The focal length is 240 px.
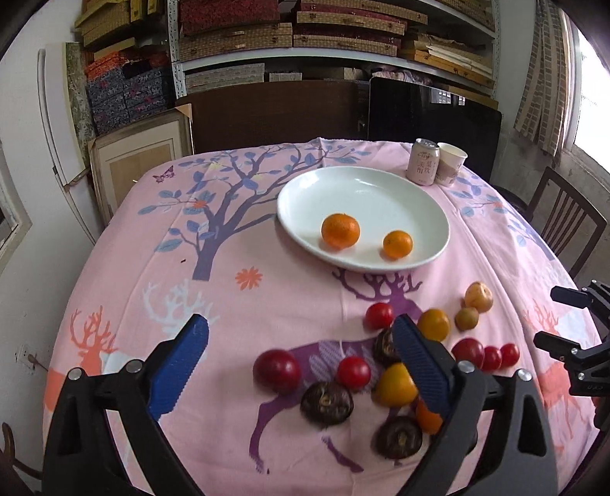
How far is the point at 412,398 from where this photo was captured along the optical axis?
15.3 centimetres

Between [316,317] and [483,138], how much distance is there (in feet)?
5.07

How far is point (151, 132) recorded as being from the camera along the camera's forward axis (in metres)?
0.88

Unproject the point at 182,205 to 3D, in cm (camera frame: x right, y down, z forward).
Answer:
(-22.3, -7.9, 38.8)

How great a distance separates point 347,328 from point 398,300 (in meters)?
0.07

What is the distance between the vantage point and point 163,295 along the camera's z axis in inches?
9.60

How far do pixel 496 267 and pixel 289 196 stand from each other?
345 mm

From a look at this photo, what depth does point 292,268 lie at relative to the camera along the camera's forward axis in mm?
282

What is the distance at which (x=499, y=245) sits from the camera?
0.31 metres

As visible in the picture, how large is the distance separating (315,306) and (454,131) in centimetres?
134.2

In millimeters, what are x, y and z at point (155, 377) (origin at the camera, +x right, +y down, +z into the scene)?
(-50, 43, 59)

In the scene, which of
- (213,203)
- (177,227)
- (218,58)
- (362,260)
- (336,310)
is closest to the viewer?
(336,310)

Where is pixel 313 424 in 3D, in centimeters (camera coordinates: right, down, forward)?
(0.8, 14.7, 15.9)

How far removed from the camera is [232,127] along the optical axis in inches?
39.38

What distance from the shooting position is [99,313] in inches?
8.25

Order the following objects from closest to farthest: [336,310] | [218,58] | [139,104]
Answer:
1. [336,310]
2. [218,58]
3. [139,104]

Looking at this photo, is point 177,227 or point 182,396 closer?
point 182,396

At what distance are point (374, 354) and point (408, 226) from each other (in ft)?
0.70

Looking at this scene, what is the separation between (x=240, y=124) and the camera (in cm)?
100.2

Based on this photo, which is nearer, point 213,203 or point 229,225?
point 229,225

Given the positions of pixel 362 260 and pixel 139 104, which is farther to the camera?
pixel 139 104

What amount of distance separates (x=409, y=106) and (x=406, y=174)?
77.2 centimetres

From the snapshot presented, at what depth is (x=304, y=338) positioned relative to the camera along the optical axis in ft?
0.72
